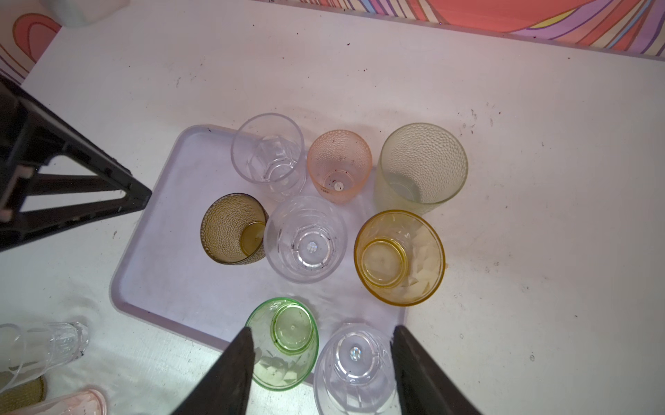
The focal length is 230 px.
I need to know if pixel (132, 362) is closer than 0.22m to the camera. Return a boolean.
false
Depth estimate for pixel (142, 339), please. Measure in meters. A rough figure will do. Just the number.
0.30
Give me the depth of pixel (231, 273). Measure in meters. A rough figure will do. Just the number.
0.31
